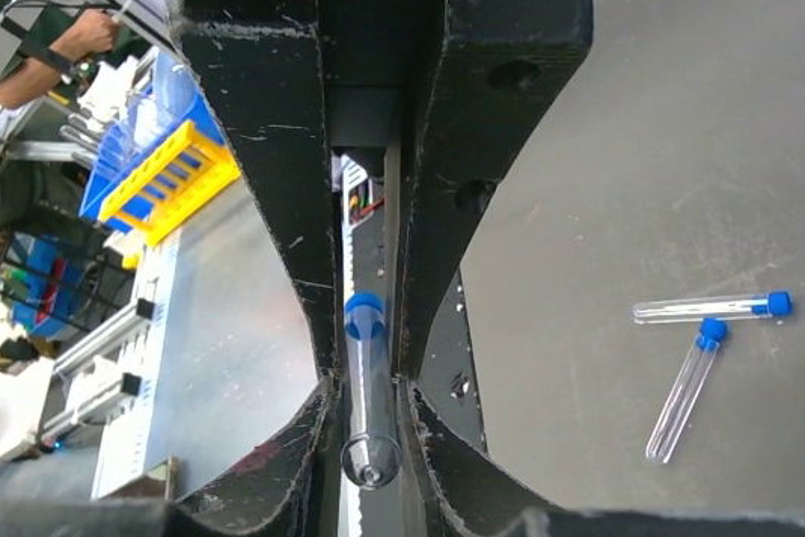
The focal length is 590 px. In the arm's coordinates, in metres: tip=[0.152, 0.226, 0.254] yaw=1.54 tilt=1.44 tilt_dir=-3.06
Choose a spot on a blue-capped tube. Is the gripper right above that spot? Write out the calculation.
Blue-capped tube: pixel (713, 329)
Going straight down, the gripper lands at: (372, 391)
Offset right in the picture ≈ 0.051 m
Offset up in the picture ≈ 0.100 m
Picture right, in the arm's axes = (cos(yaw), sin(yaw)) = (cos(1.54), sin(1.54)) = (0.031, 1.000)
Picture up, in the arm's axes = (-sin(yaw), cos(yaw)) = (-1.000, 0.031)
Move = offset right * picture right + offset up * picture up = 0.051 * (0.031, 1.000) + 0.100 * (-1.000, 0.031) = (-0.098, 0.054) m
Target = tip + move = (0.152, 0.226) + (-0.098, 0.054) = (0.054, 0.280) m
Length of the move = sqrt((-0.098)^2 + 0.054^2) = 0.112 m
Lined up (within 0.02 m)? 0.112 >= 0.02, so no
